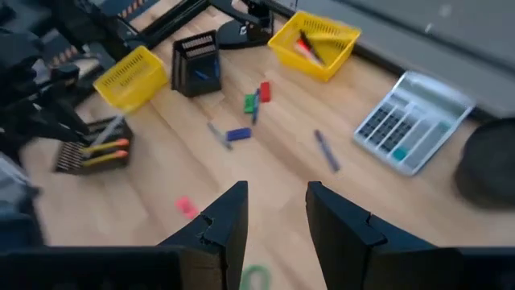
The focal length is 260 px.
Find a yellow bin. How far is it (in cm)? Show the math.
Pixel: (333, 36)
Opposite edges: (301, 69), (322, 18)
Size in pixels = √((322 - 301)² + (69 - 18)²) = 55 px
True size ≈ 12.1 cm
Depth = focal length × true size / size in pixels = 260 × 12.1 / 55 = 57.2 cm
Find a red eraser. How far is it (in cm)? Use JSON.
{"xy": [265, 85], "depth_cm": 56.5}
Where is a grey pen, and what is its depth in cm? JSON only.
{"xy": [323, 143], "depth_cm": 47.6}
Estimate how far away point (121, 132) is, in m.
0.54
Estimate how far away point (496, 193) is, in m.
0.30
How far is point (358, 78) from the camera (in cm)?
52.4
